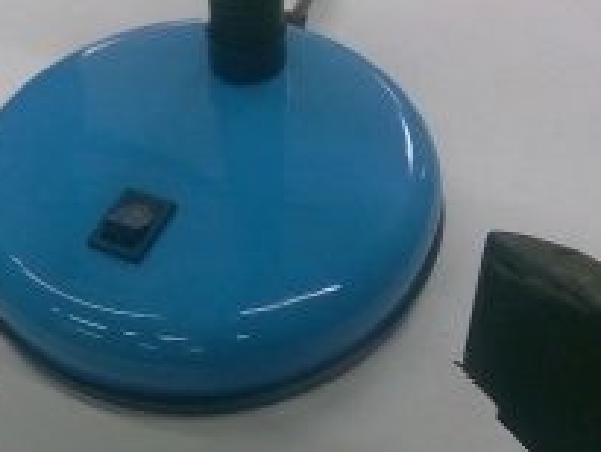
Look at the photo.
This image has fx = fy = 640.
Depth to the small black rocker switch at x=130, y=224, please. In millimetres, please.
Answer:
Roughly 157 mm.
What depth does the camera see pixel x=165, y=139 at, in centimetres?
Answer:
Roughly 18.1 cm.
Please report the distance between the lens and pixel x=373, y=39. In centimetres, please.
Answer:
Roughly 26.1 cm.
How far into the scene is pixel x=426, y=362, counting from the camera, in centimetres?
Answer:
Roughly 16.9 cm.
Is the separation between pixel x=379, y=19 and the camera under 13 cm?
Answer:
No.
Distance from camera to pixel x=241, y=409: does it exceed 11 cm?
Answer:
Yes.
